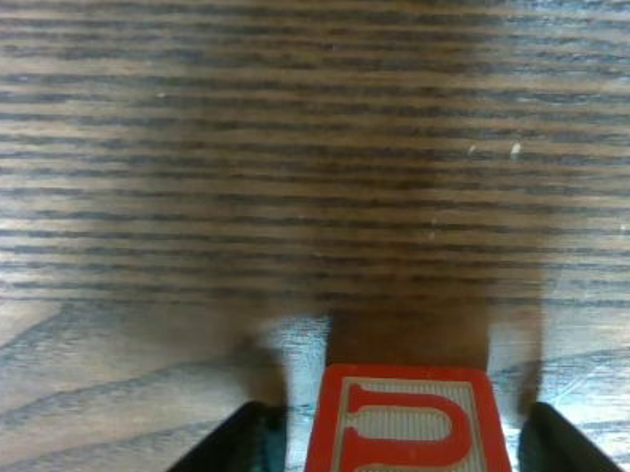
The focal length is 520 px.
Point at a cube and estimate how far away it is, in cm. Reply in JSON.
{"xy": [406, 461], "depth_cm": 7.5}
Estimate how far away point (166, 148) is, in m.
0.076
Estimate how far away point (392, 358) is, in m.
0.093
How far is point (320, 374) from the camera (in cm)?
9.5
